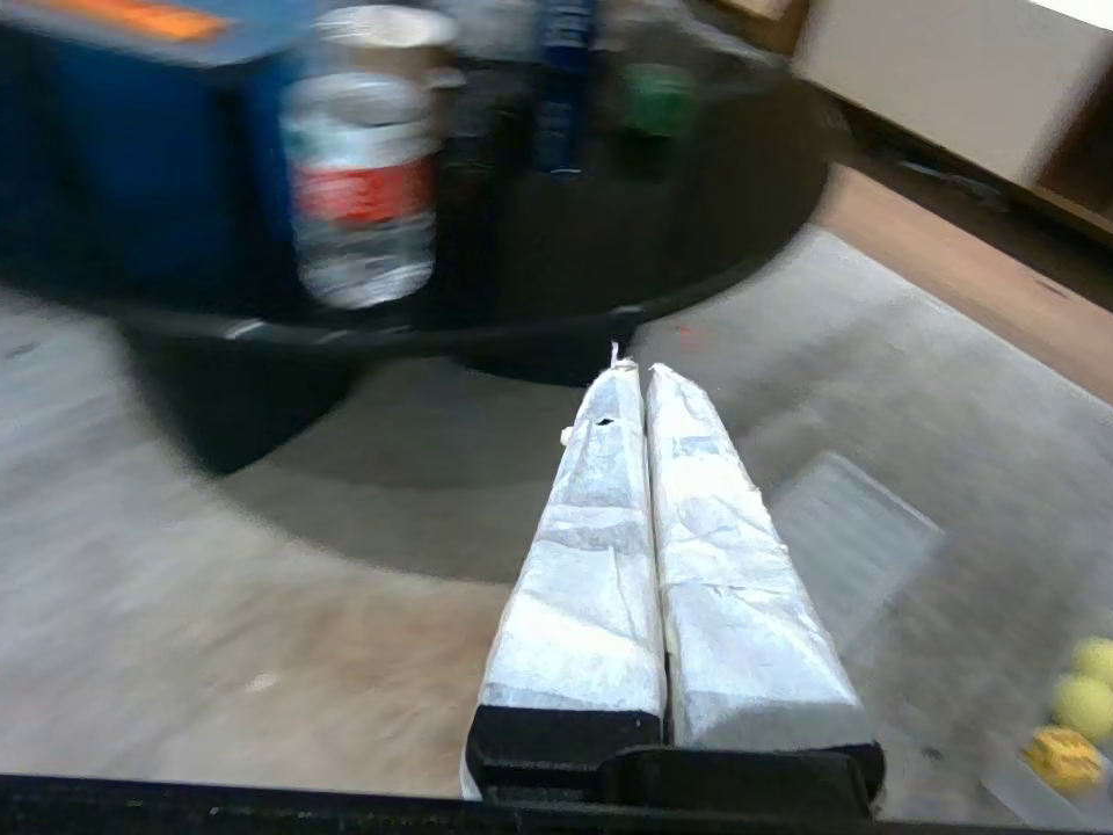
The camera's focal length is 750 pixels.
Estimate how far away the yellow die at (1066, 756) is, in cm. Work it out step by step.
Real size ≈ 6.1 cm
Endpoints: (1043, 780), (1085, 738)
Size in pixels = √((1085 − 1043)² + (780 − 738)²) = 59 px
Depth = focal length × real size ÷ size in pixels = 750 × 6.1 ÷ 59 = 77.5 cm
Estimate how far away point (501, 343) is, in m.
0.478
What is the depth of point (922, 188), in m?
1.710
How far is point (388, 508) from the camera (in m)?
0.896
